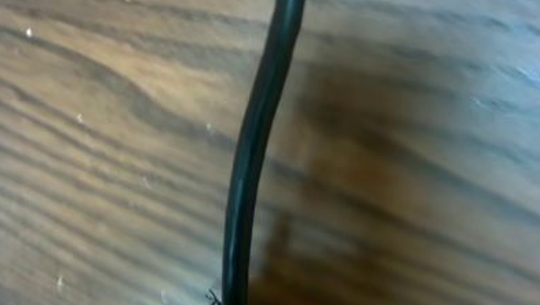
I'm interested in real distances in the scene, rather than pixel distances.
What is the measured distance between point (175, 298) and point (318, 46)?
0.067 m

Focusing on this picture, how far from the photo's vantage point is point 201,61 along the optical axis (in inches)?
4.00

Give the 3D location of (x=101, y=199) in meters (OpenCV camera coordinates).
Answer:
(-0.042, 0.012, 0.110)

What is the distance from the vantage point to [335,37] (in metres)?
0.094

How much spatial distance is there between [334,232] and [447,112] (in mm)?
33

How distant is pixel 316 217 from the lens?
0.318 feet

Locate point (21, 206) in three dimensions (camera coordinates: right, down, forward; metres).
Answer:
(-0.067, 0.014, 0.116)

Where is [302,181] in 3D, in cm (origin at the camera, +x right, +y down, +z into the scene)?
(0.7, 0.6, 9.7)

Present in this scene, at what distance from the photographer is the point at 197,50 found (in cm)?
10.2

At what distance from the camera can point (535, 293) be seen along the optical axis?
0.088 meters

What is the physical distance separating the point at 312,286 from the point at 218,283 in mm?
22

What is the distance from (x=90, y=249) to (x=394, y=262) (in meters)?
0.074

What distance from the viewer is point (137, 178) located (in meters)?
0.107

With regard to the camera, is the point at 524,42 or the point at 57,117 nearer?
the point at 524,42

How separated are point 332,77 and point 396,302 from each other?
49 mm

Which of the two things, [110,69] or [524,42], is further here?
[110,69]

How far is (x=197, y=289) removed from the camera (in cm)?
10.5

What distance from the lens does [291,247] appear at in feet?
0.323

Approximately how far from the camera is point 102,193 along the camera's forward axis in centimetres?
11.0

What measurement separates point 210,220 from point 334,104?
0.126 ft
